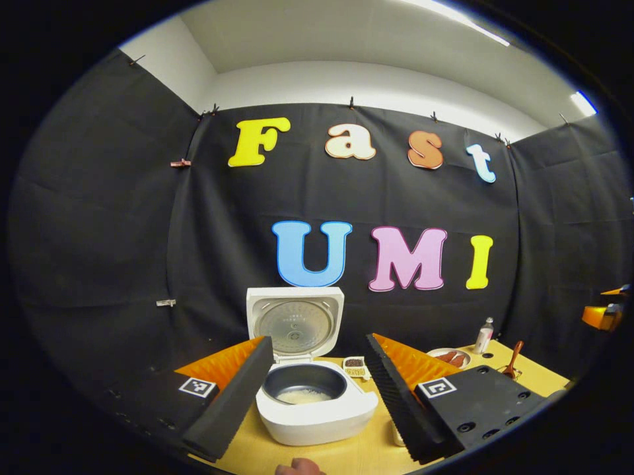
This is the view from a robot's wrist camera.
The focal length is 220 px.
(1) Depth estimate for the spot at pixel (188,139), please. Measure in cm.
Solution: 88.5 cm.
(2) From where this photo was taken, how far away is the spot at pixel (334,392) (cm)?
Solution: 40.0 cm.
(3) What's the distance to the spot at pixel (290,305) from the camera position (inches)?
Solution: 18.8 in.
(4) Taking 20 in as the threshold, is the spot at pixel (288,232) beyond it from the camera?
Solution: Yes.
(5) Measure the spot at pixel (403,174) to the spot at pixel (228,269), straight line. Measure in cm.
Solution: 93.2 cm.
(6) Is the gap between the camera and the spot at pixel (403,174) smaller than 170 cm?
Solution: Yes.
